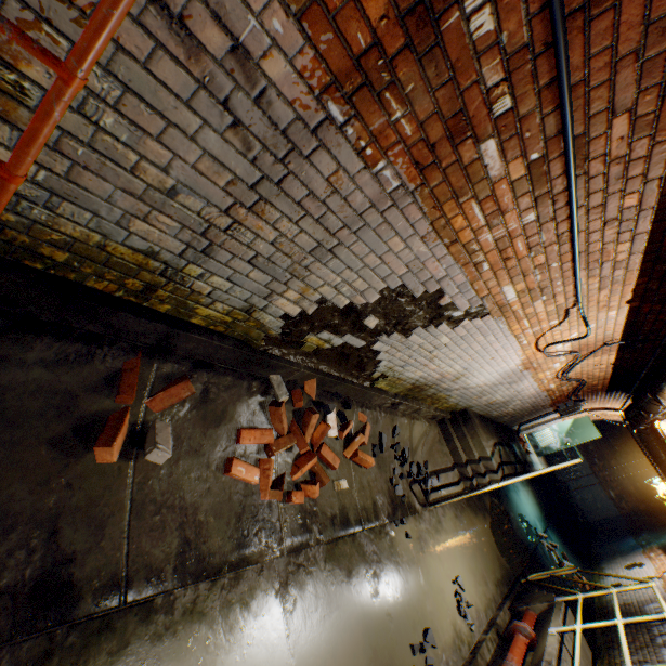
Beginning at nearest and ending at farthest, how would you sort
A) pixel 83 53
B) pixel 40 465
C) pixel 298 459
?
pixel 83 53
pixel 40 465
pixel 298 459

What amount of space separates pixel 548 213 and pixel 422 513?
4643 millimetres

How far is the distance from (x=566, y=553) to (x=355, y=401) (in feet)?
42.3

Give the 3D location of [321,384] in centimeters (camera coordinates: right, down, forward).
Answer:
(-12, 54, 356)

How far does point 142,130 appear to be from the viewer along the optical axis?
129 centimetres

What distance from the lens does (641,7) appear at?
129 centimetres

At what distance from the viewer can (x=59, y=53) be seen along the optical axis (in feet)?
3.48

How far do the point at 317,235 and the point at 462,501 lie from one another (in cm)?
693

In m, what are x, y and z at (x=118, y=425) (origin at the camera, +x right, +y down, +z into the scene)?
(-1.22, 0.53, 1.95)

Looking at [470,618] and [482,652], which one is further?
[470,618]

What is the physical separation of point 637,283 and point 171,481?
425cm

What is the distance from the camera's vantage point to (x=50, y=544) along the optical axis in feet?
5.34

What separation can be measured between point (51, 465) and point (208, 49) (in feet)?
6.55

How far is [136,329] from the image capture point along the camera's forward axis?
81.4 inches

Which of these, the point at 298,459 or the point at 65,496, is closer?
the point at 65,496

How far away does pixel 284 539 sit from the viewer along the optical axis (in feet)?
9.08

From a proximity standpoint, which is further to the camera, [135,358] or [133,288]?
[135,358]

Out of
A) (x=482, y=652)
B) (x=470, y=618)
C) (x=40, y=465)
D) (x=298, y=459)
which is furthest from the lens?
(x=470, y=618)

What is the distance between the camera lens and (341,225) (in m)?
1.95

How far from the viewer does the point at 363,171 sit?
1.69 meters

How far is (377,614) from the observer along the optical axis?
3385 mm

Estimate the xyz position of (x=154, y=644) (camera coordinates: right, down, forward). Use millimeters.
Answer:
(-982, 1717, 1866)

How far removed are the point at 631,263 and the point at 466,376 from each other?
2.46 m
